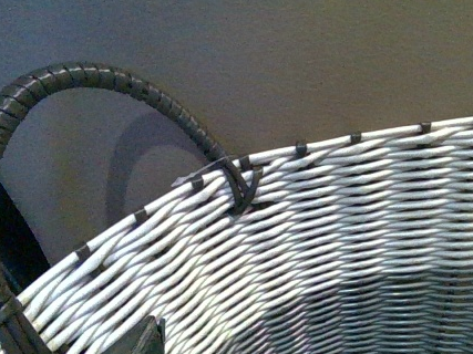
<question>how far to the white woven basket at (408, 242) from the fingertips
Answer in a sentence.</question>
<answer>The distance from the fingertips to the white woven basket at (408, 242) is 0.227 meters.</answer>
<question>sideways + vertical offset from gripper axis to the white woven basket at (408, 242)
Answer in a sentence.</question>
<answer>The sideways and vertical offset from the gripper's axis to the white woven basket at (408, 242) is 0.071 meters right and 0.100 meters down.</answer>
